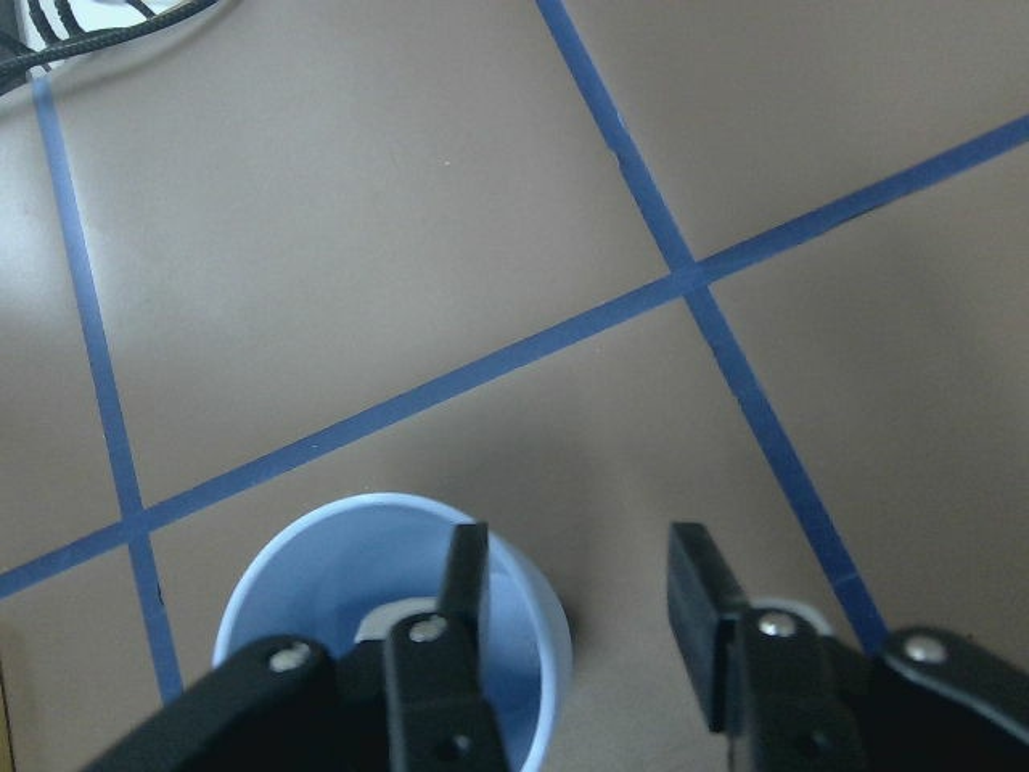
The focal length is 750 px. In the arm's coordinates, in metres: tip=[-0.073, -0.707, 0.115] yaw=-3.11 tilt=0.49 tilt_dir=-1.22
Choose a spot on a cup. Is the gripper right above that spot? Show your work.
Cup: pixel (370, 550)
Going straight down, the gripper lands at: (620, 572)
Gap right in the picture: about -0.070 m
Gap up in the picture: about 0.006 m
Picture right, in the arm's axes = (cos(yaw), sin(yaw)) = (cos(-3.11), sin(-3.11)) = (-1.000, -0.032)
Picture up, in the arm's axes = (-sin(yaw), cos(yaw)) = (0.032, -1.000)
Move = gap right * picture right + gap up * picture up = -0.070 * (-1.000, -0.032) + 0.006 * (0.032, -1.000) = (0.070, -0.004) m
Target = tip + move = (-0.073, -0.707) + (0.070, -0.004) = (-0.003, -0.711) m
Length of the move = sqrt(0.070^2 + (-0.004)^2) = 0.070 m
Lined up (within 0.02 m)? 0.070 >= 0.02, so no
